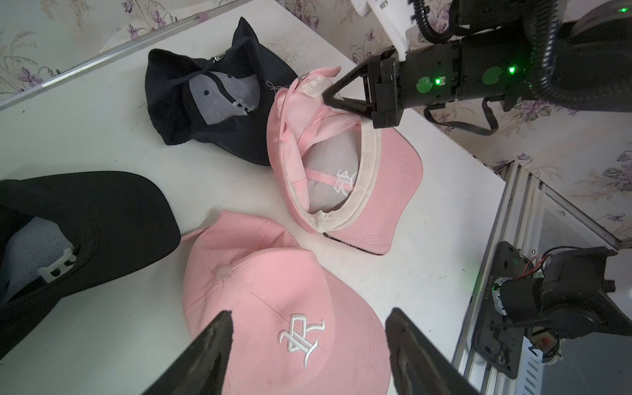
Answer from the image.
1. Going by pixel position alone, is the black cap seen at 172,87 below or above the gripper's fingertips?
above
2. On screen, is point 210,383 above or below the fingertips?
below
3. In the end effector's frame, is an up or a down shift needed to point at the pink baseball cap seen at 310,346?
down
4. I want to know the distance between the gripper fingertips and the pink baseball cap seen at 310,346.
6.8 inches
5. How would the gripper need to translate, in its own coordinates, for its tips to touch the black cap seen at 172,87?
7.4 inches to the left, 2.9 inches up and 10.4 inches forward
